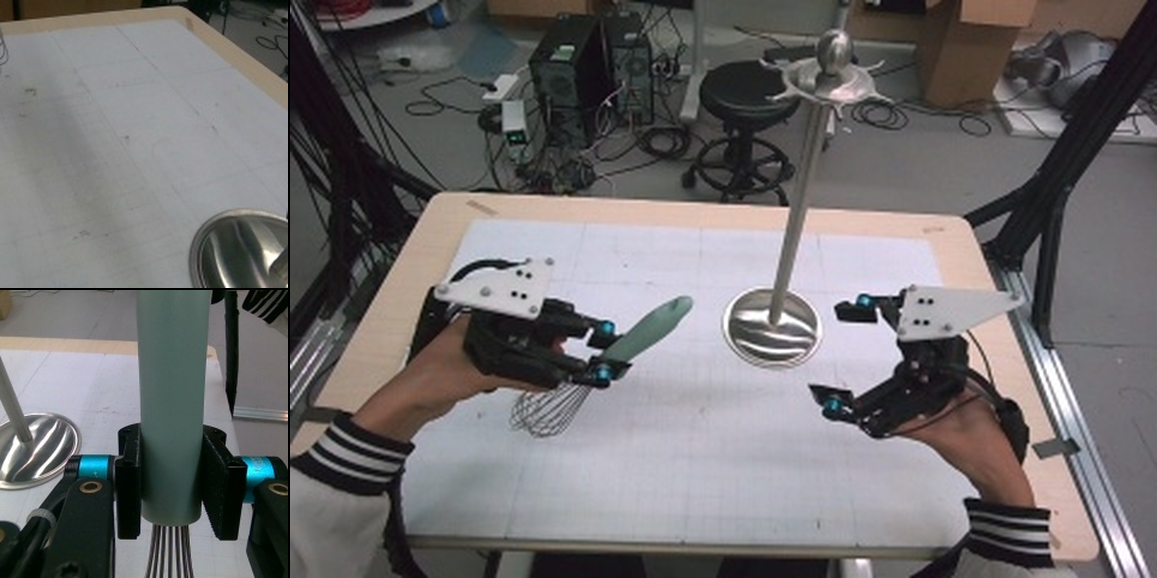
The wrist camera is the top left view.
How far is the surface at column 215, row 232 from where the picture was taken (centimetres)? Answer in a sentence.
The distance from the camera to the surface at column 215, row 232 is 34.5 centimetres.
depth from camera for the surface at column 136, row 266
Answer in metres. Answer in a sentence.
From where the picture was taken, the surface at column 136, row 266 is about 0.308 metres away.
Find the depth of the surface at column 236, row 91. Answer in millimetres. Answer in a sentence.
The depth of the surface at column 236, row 91 is 548 millimetres.
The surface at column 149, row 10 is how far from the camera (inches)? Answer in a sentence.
Measured from the camera, the surface at column 149, row 10 is 31.0 inches away.
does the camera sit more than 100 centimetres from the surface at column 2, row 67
Nope.
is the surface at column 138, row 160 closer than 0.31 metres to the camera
Nope.
